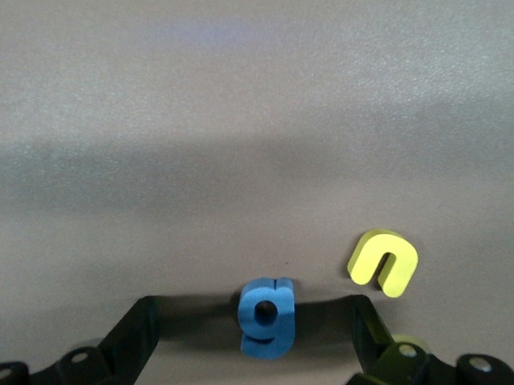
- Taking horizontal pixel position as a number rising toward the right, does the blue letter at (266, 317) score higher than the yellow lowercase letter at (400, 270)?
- no
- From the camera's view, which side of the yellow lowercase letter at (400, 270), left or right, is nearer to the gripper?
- left
